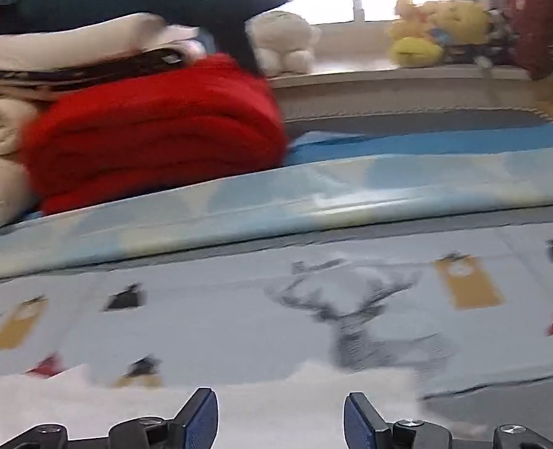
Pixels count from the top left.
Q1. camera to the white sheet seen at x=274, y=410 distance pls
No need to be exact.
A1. approximately 38 centimetres

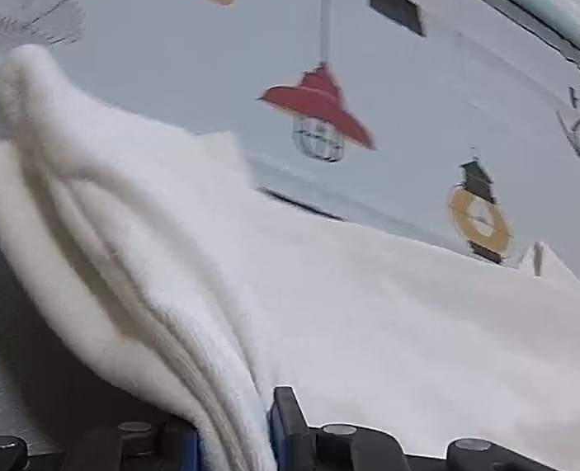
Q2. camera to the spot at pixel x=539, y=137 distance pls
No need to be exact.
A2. approximately 52 centimetres

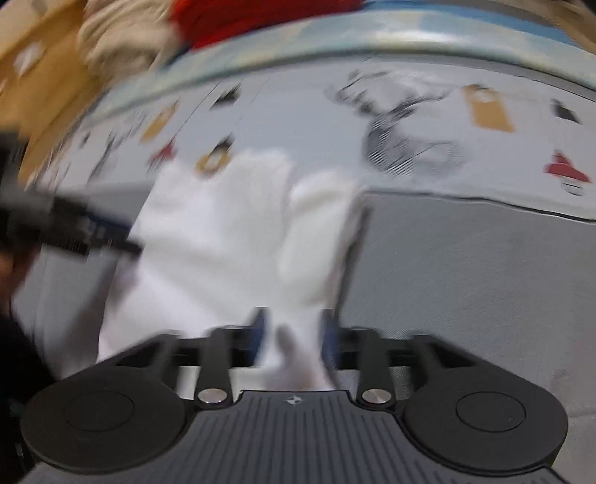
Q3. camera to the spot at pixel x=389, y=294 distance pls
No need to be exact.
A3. approximately 21 centimetres

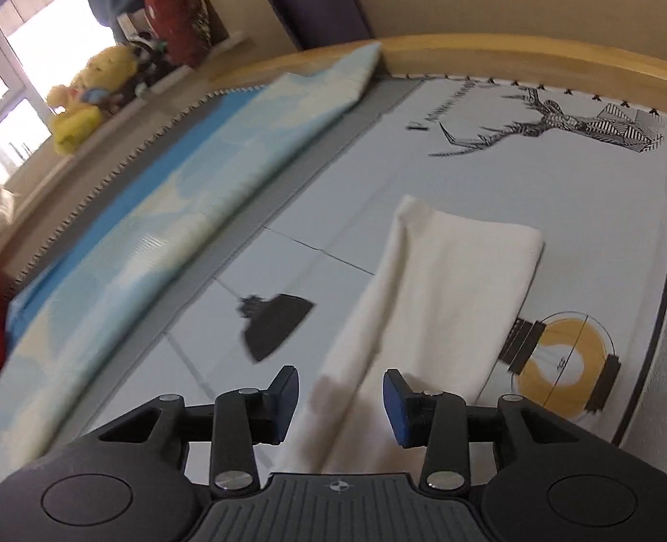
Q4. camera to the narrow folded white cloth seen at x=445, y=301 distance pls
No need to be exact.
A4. approximately 20 centimetres

